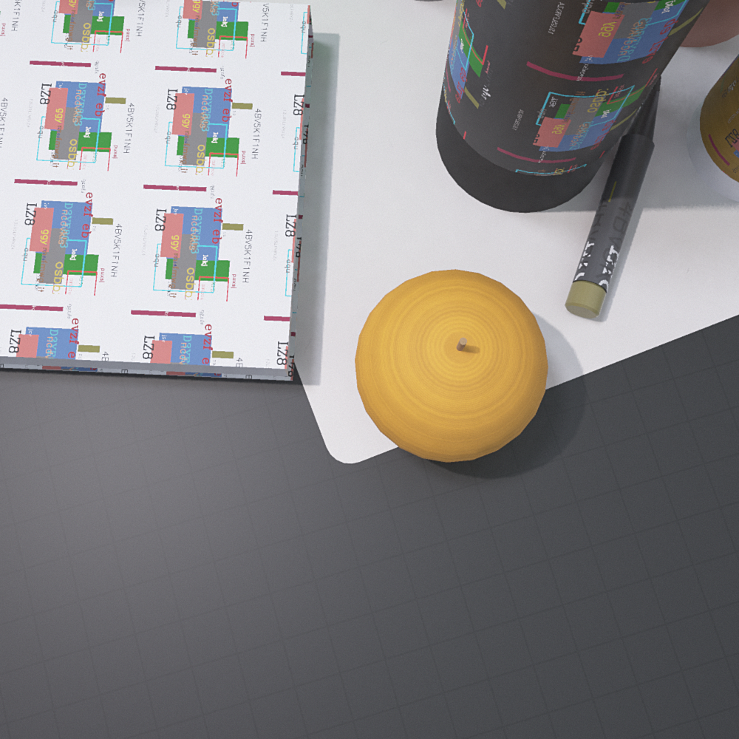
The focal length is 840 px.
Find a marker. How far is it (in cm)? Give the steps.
Position in the image: (614, 212)
Edge pixels: (603, 190), (635, 201)
Apparent size = sqrt((635 - 603)^2 + (201 - 190)^2) = 34 px
Physical size: about 1.4 cm
Distance = focal length * physical size / apparent size = 840 * 1.4 / 34 = 34.6 cm
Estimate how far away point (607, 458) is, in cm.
34.7
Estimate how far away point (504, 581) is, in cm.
33.8
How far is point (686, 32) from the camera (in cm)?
25.0
